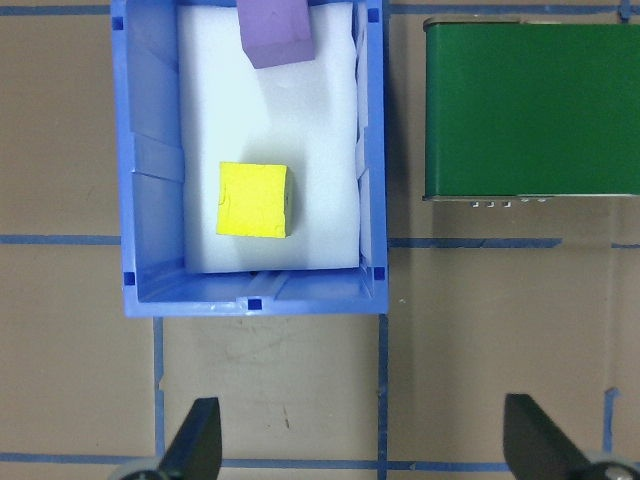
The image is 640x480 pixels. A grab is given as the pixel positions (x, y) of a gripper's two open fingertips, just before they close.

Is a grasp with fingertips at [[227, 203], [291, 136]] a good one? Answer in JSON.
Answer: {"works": false, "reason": "finger_hits_object"}

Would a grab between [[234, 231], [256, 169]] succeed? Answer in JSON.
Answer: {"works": false, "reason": "too_narrow"}

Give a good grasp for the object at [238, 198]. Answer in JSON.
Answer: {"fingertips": [[215, 199], [299, 203]]}

